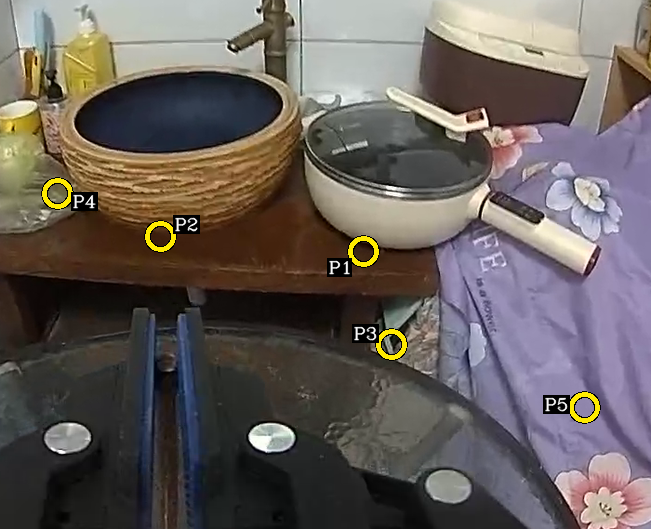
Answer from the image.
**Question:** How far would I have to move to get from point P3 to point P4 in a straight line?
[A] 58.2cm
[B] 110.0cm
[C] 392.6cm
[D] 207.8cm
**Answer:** [A]

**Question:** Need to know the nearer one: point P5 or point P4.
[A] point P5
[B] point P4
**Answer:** [A]

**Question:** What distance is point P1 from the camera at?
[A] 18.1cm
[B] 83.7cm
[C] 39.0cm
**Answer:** [B]

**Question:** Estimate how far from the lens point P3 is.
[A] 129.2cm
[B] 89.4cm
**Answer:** [B]

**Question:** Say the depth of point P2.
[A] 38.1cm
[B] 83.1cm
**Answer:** [B]

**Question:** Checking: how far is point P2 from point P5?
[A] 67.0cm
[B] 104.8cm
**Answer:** [A]

